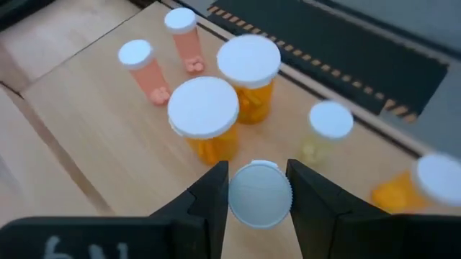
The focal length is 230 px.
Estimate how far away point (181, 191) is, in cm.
19.1
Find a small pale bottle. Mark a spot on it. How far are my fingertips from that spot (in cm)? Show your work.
Where the fingertips would meet: pixel (256, 170), depth ~ 10.9 cm
Small pale bottle: pixel (137, 52), depth ~ 18.1 cm
Ahead = object depth - fingertip depth = 18.1 - 10.9 = 7.2 cm
Right of the fingertips ~ -8.5 cm
Down from the fingertips ~ -7.9 cm
Straight-line distance = sqrt(ahead**2 + right**2 + down**2) = sqrt(7.2**2 + (-8.5)**2 + (-7.9)**2) = 13.7 cm
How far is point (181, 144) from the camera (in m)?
0.210
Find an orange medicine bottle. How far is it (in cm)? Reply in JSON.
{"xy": [248, 54], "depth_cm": 16.4}
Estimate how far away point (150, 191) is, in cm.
19.3
